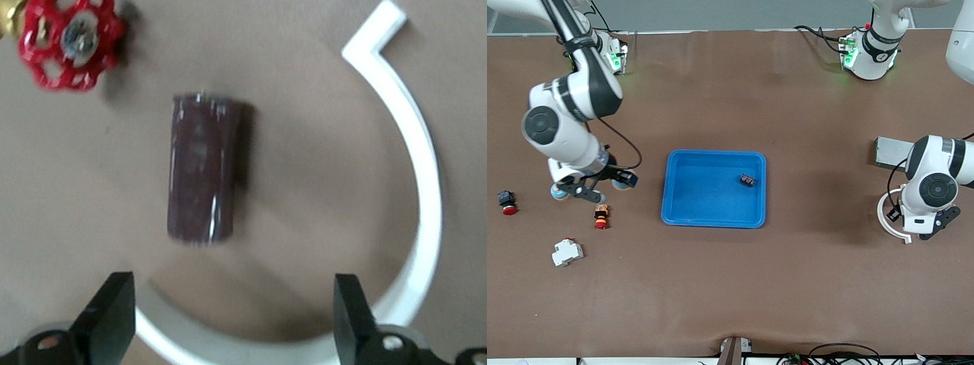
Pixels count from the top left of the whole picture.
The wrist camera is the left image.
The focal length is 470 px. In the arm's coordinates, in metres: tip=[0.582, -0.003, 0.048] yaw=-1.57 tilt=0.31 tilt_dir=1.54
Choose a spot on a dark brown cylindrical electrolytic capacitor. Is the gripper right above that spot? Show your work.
Dark brown cylindrical electrolytic capacitor: pixel (202, 170)
Spot straight below the gripper: (275, 258)
Error right in the image: about -0.024 m
Error up in the image: about 0.044 m
Image right, in the arm's axes = (cos(yaw), sin(yaw)) = (cos(-1.57), sin(-1.57)) = (0.001, -1.000)
Image up, in the arm's axes = (-sin(yaw), cos(yaw)) = (1.000, 0.001)
Move = error right * image right + error up * image up = -0.024 * (0.001, -1.000) + 0.044 * (1.000, 0.001) = (0.044, 0.024) m
New position = tip + move = (0.582, -0.003) + (0.044, 0.024) = (0.626, 0.021) m
Distance to move = sqrt(0.044^2 + 0.024^2) = 0.050 m
Lined up (within 0.02 m)? 0.050 >= 0.02, so no
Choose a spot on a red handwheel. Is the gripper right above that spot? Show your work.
Red handwheel: pixel (69, 34)
Spot straight below the gripper: (275, 258)
Error right in the image: about -0.072 m
Error up in the image: about 0.101 m
Image right, in the arm's axes = (cos(yaw), sin(yaw)) = (cos(-1.57), sin(-1.57)) = (0.001, -1.000)
Image up, in the arm's axes = (-sin(yaw), cos(yaw)) = (1.000, 0.001)
Move = error right * image right + error up * image up = -0.072 * (0.001, -1.000) + 0.101 * (1.000, 0.001) = (0.101, 0.072) m
New position = tip + move = (0.582, -0.003) + (0.101, 0.072) = (0.683, 0.069) m
Distance to move = sqrt(0.101^2 + 0.072^2) = 0.124 m
Lined up (within 0.02 m)? 0.124 >= 0.02, so no
